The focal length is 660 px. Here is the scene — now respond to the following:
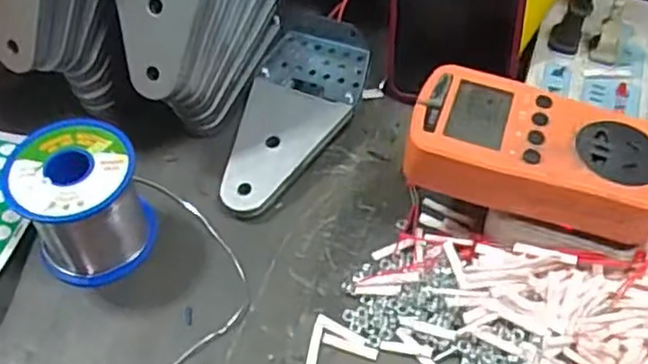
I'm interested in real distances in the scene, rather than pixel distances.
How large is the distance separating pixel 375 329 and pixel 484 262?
6.6cm

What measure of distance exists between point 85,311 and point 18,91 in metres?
0.190

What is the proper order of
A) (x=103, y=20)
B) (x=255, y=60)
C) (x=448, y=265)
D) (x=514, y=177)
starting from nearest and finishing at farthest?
1. (x=514, y=177)
2. (x=448, y=265)
3. (x=103, y=20)
4. (x=255, y=60)

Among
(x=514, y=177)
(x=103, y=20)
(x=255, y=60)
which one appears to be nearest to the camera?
(x=514, y=177)

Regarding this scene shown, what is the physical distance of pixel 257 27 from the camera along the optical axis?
0.439 meters

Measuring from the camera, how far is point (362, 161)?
420 mm

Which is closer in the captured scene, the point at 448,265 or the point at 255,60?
the point at 448,265

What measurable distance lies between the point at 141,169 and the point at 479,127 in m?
0.204

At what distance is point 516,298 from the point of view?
333mm

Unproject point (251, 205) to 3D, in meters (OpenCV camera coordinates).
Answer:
(-0.043, 0.014, 0.390)

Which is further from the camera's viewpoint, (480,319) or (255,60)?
(255,60)

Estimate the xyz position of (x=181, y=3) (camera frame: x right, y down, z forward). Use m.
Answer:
(-0.078, -0.097, 0.361)

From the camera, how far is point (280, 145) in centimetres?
40.7

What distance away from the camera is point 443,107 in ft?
1.119

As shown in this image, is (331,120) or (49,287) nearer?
(49,287)

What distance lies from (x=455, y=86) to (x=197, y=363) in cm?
19.7

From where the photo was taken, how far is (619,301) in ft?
1.084

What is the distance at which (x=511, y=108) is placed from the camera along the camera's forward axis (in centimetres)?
34.3

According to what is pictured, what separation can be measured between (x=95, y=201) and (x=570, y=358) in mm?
244

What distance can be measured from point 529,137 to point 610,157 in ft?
0.130

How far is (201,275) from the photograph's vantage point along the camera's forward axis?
0.367 m

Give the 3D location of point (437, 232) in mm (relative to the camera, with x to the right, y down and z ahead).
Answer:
(64, 28, 376)

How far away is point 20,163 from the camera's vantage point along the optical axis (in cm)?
33.9
